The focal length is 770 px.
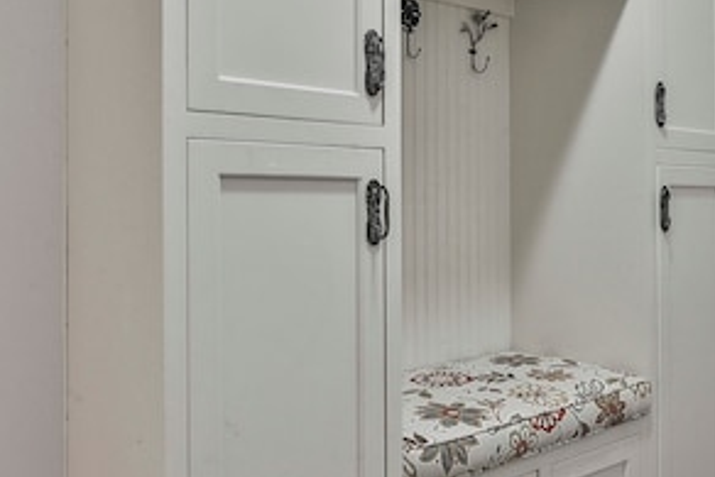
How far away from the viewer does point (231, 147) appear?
1.19 m

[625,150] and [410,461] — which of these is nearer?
[410,461]

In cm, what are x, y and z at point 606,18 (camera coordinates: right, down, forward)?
(65, -57, 196)

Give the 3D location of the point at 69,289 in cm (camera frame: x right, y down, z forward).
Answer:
(-57, 10, 155)

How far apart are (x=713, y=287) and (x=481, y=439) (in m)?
0.98

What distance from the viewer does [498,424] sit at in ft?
5.05

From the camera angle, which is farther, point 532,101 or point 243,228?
point 532,101

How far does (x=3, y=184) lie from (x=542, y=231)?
1.36 metres

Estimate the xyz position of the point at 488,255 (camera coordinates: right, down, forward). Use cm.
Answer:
(37, 5, 216)

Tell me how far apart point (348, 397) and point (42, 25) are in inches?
37.2

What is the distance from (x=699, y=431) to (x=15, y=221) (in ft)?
5.76

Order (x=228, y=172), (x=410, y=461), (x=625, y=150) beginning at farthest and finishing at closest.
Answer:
1. (x=625, y=150)
2. (x=410, y=461)
3. (x=228, y=172)

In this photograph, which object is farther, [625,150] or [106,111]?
[625,150]

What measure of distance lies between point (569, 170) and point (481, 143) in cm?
26

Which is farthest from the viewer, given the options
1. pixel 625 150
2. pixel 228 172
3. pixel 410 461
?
pixel 625 150

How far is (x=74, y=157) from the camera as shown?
4.97ft

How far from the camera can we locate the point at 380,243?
1366 mm

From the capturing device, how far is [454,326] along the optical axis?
6.87ft

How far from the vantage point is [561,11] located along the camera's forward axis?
2063 mm

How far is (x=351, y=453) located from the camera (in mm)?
1349

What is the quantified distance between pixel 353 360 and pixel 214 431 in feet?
0.92

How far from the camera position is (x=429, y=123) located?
2021 mm

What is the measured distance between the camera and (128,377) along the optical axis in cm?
128
